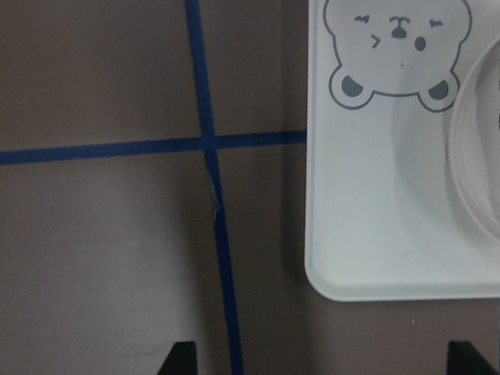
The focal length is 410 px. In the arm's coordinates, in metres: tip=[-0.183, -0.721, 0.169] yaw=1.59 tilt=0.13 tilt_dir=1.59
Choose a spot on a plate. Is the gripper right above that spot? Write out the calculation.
Plate: at (476, 160)
Where the gripper would land: (275, 252)
Error right in the image ~ 0.167 m
Error up in the image ~ 0.070 m
Image right, in the arm's axes = (cos(yaw), sin(yaw)) = (cos(1.59), sin(1.59)) = (-0.019, 1.000)
Image up, in the arm's axes = (-sin(yaw), cos(yaw)) = (-1.000, -0.019)
Move = error right * image right + error up * image up = 0.167 * (-0.019, 1.000) + 0.070 * (-1.000, -0.019) = (-0.073, 0.166) m
Target = tip + move = (-0.183, -0.721) + (-0.073, 0.166) = (-0.256, -0.555) m
Distance to move = sqrt((-0.073)**2 + 0.166**2) = 0.181 m
Lined up (within 0.02 m)? 0.181 >= 0.02, so no
